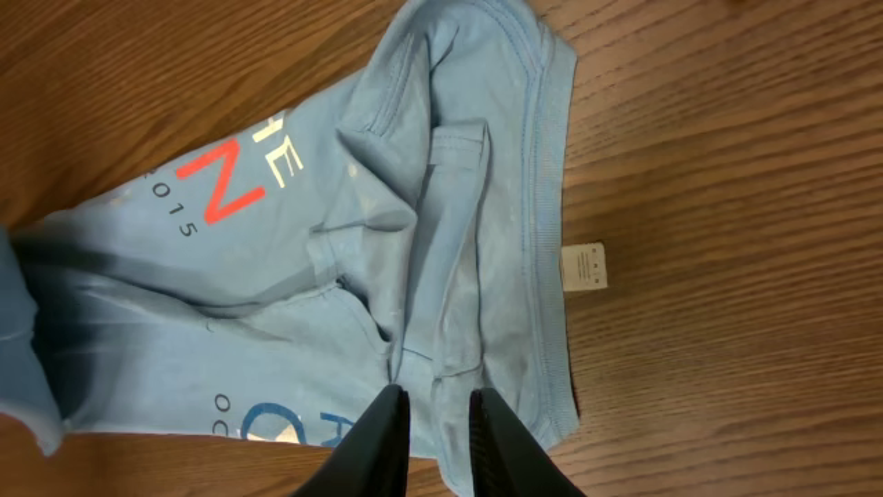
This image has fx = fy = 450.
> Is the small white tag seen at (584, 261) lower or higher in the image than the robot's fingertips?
higher
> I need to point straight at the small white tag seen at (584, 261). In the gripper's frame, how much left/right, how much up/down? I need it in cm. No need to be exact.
right: 8 / down: 4
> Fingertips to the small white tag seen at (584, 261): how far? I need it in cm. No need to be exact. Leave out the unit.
18
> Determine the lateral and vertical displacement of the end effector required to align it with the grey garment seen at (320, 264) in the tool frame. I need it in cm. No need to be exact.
left: 7 / down: 6
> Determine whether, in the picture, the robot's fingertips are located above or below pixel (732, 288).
below
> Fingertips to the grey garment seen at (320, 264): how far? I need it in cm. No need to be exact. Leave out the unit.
20
